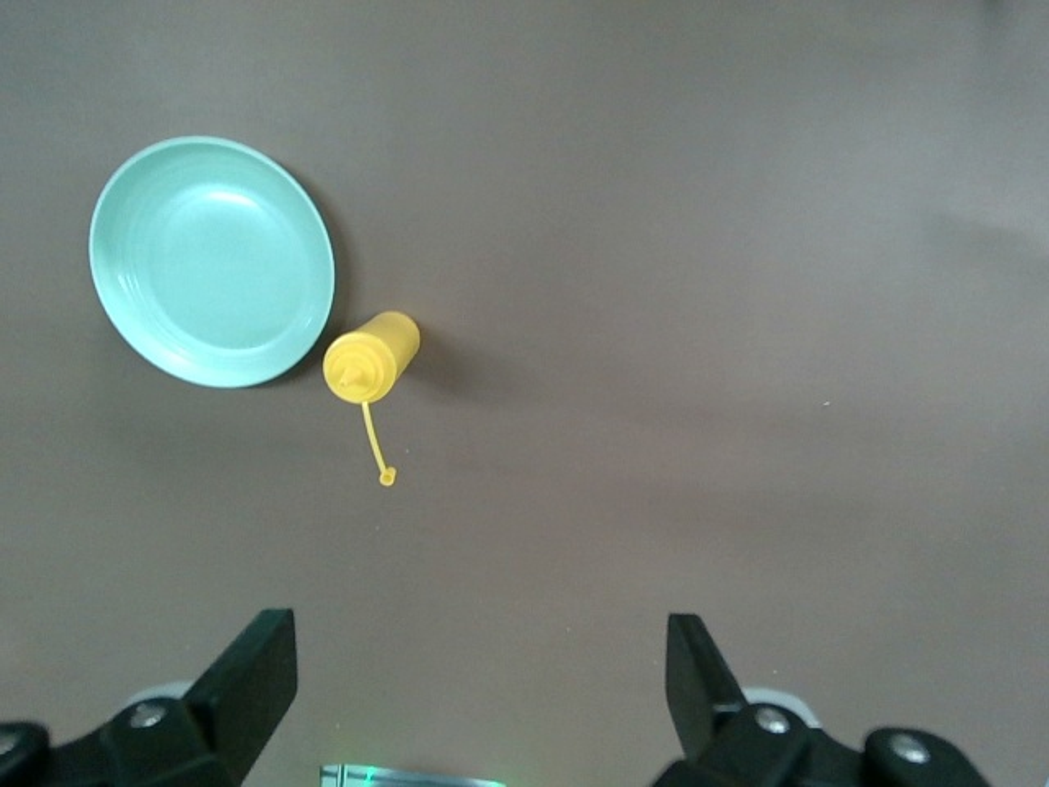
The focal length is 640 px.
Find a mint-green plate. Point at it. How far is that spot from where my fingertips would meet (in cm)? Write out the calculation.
Where the fingertips would meet: pixel (486, 626), depth ~ 16.4 cm
Mint-green plate: pixel (213, 266), depth ~ 53.9 cm
Forward = object depth - fingertip depth = 53.9 - 16.4 = 37.5 cm
Right of the fingertips ~ -25.8 cm
Down from the fingertips ~ -17.0 cm
Total distance = sqrt(forward**2 + right**2 + down**2) = sqrt(37.5**2 + (-25.8)**2 + (-17.0)**2) = 48.6 cm
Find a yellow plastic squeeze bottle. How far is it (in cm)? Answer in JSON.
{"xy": [369, 356], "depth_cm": 41.1}
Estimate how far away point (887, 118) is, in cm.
50.8
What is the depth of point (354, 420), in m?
0.575
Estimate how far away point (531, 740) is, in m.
0.661
